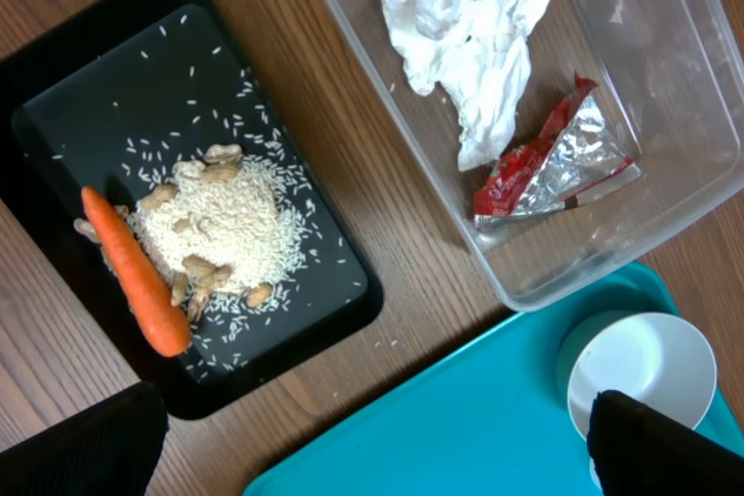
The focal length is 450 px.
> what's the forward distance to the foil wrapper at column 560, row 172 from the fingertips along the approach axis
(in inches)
9.2 inches
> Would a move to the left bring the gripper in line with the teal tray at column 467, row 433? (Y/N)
N
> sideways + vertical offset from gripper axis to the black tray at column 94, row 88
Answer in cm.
20.2 centimetres to the left, 3.6 centimetres up
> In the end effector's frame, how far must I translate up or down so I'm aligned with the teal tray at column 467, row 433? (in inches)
9.6 inches down
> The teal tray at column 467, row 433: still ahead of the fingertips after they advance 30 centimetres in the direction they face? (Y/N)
N
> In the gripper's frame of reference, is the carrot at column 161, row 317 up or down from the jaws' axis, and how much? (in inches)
4.5 inches down
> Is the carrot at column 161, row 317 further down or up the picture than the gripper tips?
up
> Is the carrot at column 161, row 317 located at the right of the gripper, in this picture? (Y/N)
N
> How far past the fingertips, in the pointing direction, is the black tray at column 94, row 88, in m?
0.262 metres
